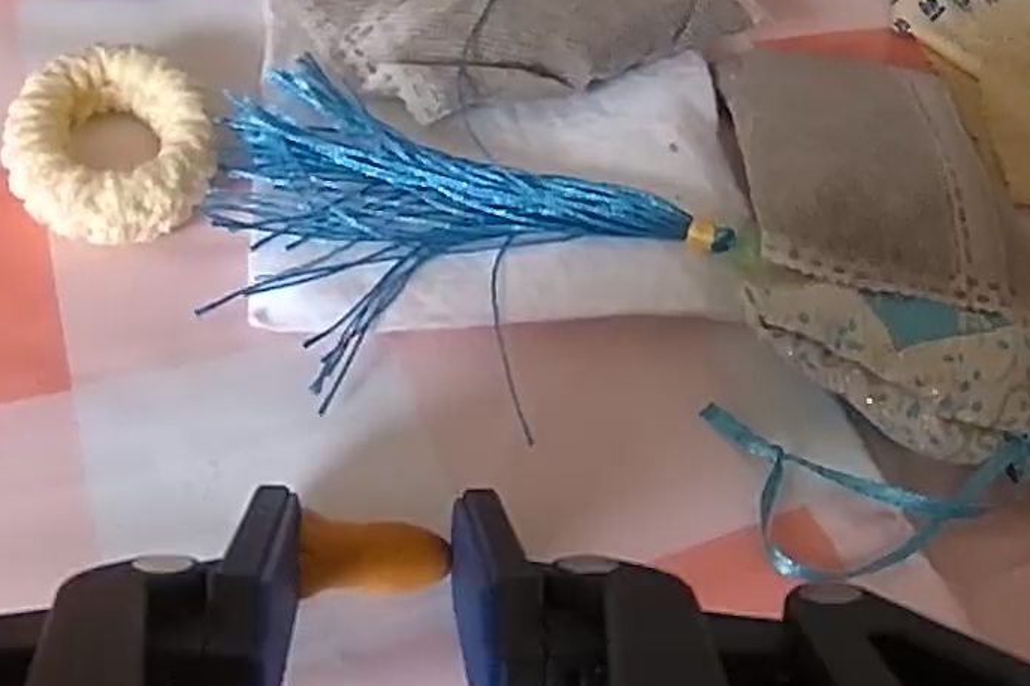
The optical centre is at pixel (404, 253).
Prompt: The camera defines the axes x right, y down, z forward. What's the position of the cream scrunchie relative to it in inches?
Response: (-2.1, -0.4, 7.8)

